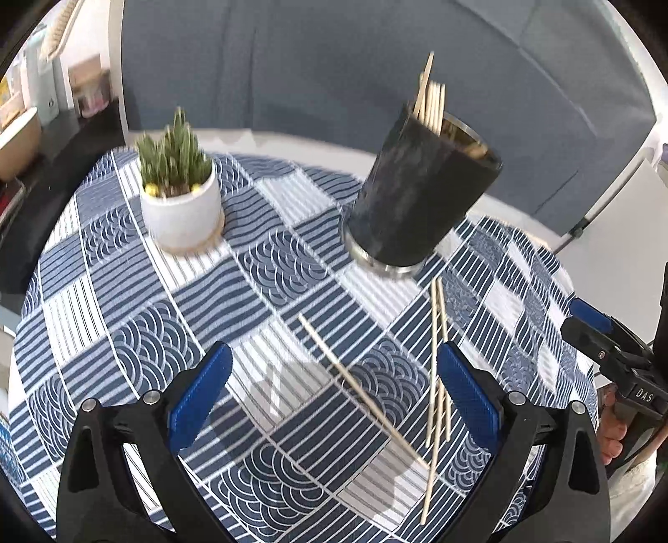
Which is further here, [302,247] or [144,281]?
[302,247]

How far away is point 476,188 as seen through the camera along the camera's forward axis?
185 millimetres

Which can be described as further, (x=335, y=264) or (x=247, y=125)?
(x=247, y=125)

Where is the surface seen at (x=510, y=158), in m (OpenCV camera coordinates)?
(0.358, -0.229, 0.389)

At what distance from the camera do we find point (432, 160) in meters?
0.173

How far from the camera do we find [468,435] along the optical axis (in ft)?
0.679

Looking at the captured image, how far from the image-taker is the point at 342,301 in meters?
0.251

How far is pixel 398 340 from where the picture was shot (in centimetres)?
24.6

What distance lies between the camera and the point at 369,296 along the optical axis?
263mm

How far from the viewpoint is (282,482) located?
0.147 meters

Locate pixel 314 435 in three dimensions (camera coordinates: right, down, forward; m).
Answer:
(-0.015, 0.131, 0.177)

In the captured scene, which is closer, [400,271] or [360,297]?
[360,297]

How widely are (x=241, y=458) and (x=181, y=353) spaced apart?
9.8 cm

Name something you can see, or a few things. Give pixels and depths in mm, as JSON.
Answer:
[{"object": "white pot", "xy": [183, 200], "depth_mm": 169}, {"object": "black cup", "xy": [421, 196], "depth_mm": 199}, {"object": "patterned tablecloth", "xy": [174, 293], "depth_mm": 201}]

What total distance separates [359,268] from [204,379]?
216 millimetres

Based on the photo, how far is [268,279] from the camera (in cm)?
23.9

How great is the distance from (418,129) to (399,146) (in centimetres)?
2.5

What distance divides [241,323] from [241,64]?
13.32 inches
